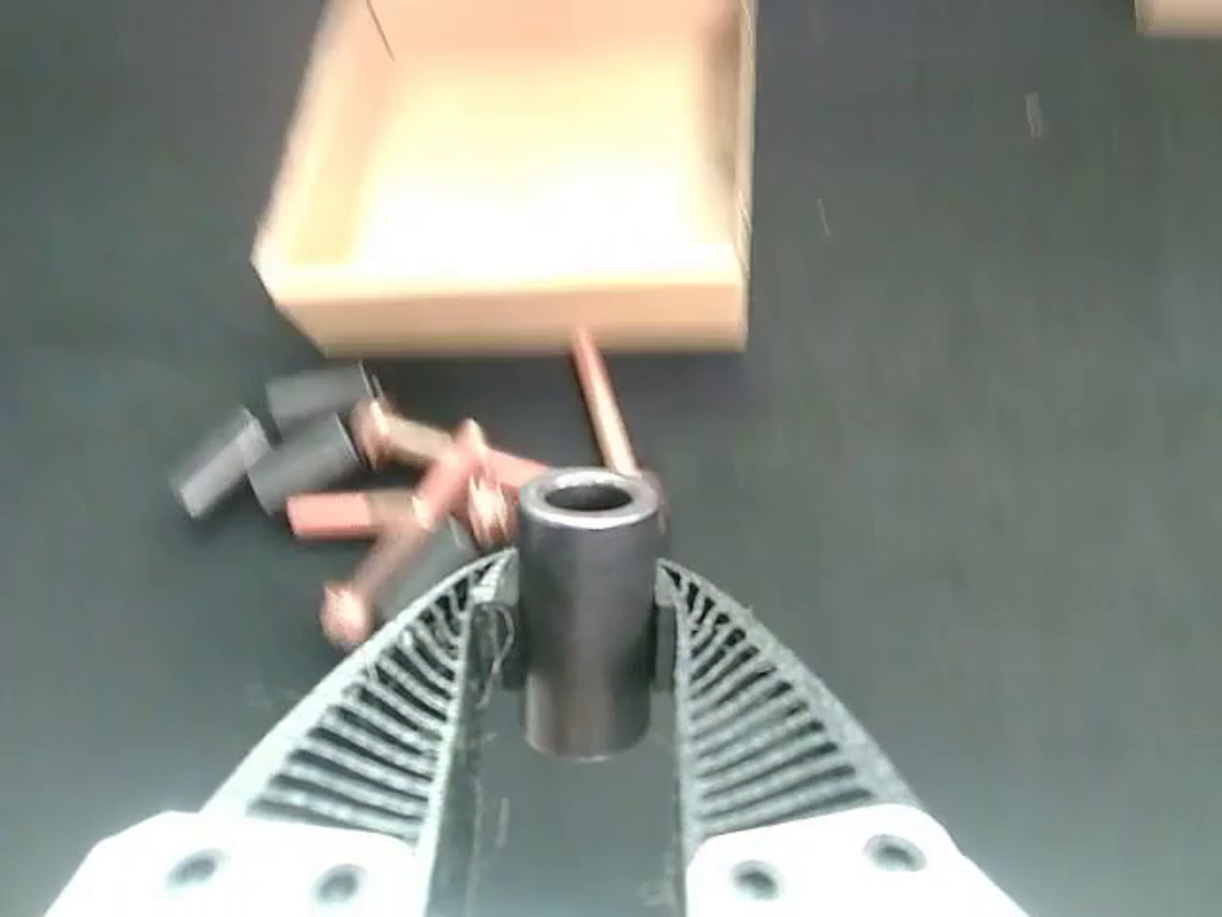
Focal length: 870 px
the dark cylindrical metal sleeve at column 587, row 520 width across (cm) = 1.8
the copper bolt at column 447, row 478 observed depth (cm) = 29.0
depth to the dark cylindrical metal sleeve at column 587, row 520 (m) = 0.111
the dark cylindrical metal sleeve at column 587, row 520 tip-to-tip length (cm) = 4.1
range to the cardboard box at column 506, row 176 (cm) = 36.4
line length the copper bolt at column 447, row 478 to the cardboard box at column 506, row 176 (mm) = 145
